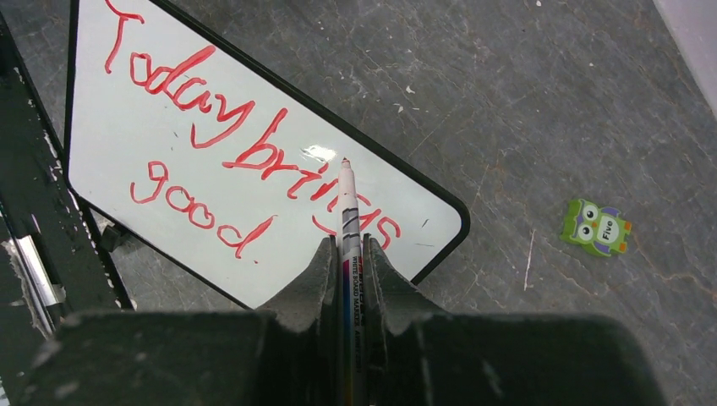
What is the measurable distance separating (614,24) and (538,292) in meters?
0.347

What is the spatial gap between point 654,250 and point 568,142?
16.3 cm

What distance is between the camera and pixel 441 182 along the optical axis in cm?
40.0

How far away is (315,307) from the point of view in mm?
76

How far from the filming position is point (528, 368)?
1.19 inches

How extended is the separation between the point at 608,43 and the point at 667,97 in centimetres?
10.0

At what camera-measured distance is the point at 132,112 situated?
0.872ft

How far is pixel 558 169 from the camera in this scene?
16.52 inches

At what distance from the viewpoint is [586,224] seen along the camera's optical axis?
0.397 metres

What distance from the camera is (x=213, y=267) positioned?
32.5cm

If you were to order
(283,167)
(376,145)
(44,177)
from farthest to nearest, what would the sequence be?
(44,177) > (283,167) > (376,145)

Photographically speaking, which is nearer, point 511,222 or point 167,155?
point 167,155

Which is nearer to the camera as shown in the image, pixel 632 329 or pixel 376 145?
pixel 376 145

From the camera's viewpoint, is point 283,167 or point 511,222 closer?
point 283,167

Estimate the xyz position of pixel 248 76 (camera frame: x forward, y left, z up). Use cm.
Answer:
(22.7, 6.8, 8.0)

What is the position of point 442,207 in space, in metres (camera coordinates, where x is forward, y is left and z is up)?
(0.233, -0.055, -0.002)

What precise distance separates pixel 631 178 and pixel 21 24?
2.235ft

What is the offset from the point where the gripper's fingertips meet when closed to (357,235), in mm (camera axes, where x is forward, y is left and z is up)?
(-14, -2, 5)

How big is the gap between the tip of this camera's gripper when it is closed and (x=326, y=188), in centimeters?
10.6

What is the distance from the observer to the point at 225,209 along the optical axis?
0.938 feet

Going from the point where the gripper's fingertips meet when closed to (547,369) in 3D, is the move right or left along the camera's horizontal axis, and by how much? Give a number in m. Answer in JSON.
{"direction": "right", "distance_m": 0.017}

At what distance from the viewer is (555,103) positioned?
1.406 feet

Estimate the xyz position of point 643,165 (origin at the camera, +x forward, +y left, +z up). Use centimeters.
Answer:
(43.5, -34.4, 4.7)

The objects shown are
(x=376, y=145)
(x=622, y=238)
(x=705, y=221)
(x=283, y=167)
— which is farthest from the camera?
(x=705, y=221)

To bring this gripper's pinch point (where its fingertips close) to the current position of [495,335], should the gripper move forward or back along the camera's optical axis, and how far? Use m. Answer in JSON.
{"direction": "back", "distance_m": 0.118}

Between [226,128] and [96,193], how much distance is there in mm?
164

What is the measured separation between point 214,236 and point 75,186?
0.469ft
